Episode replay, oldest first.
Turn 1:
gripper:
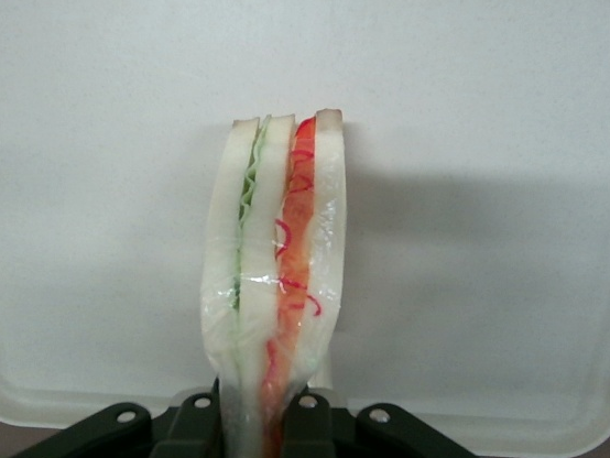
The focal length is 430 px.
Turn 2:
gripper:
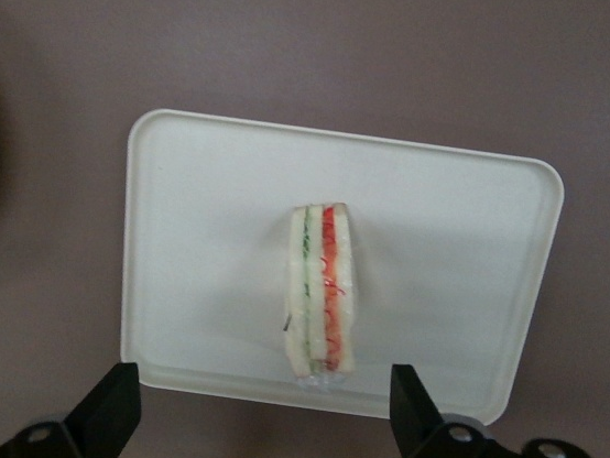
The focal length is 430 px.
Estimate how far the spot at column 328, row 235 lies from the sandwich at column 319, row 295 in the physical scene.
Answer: 55 millimeters.
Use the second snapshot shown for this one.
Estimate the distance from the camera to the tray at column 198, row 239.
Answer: 394 millimeters.
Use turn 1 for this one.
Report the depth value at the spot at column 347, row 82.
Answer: 200 millimeters.
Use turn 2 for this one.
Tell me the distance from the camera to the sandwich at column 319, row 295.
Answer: 329 millimeters.
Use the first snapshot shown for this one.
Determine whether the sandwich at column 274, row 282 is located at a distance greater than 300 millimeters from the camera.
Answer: No.
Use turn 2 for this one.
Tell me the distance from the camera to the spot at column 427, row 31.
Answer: 352 millimeters.
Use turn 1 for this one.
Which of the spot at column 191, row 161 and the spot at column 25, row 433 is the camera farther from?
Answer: The spot at column 25, row 433.
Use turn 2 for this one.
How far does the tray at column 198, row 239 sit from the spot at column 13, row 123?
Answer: 191 millimeters.
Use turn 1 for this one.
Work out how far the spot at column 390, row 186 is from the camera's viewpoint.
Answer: 214 millimeters.
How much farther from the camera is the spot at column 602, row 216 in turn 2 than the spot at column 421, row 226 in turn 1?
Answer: 162 millimeters.
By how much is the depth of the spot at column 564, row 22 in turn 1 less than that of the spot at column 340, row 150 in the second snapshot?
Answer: 183 millimeters.
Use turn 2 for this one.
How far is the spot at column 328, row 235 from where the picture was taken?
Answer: 357 millimeters.
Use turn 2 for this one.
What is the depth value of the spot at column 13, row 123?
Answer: 374 millimeters.
